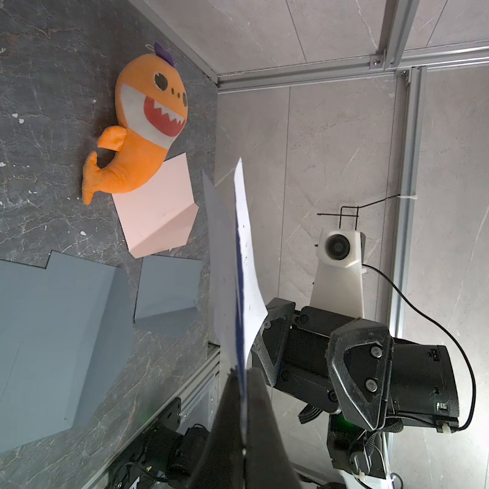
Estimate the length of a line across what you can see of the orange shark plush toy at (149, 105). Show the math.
Physical span ~ 21.3 cm
Edges: (115, 193), (169, 54)
Span in pixels = sqrt((169 - 115)**2 + (193 - 54)**2) = 149 px
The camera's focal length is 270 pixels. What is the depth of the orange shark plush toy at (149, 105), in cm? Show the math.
Distance = focal length * physical span / span in pixels = 270 * 21.3 / 149 = 38.6 cm
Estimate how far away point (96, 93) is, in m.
0.39
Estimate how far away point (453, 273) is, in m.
0.62
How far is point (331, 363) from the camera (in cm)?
15.1
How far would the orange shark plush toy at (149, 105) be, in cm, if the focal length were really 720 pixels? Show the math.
Distance = focal length * physical span / span in pixels = 720 * 21.3 / 149 = 102.9 cm
